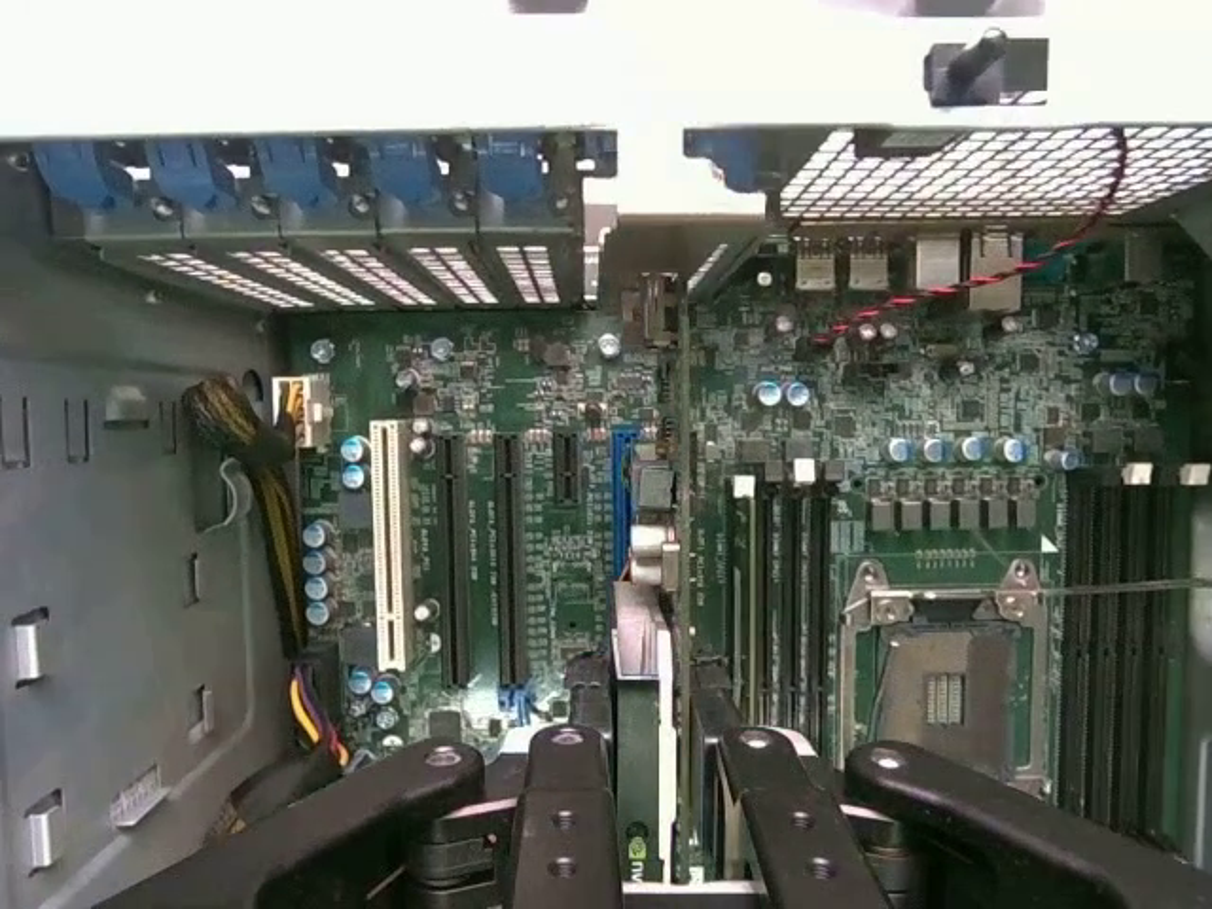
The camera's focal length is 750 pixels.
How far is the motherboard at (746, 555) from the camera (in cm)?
26.8
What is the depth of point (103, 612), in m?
0.170
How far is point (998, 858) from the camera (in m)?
0.085
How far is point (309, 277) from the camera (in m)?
0.196
